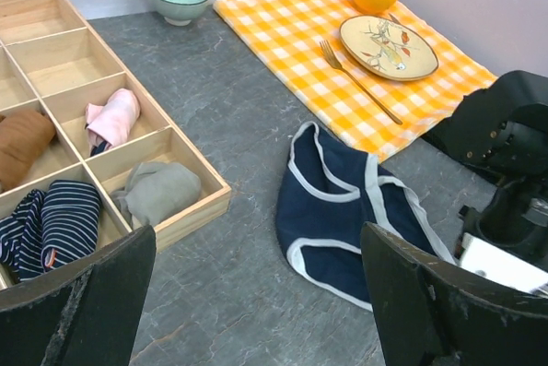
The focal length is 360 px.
> how far to the navy fabric near column 318, row 221 from the fingertips
Use a full sentence.
The straight-line distance between the gripper tips and the navy fabric near column 318, row 221 is 307 mm.
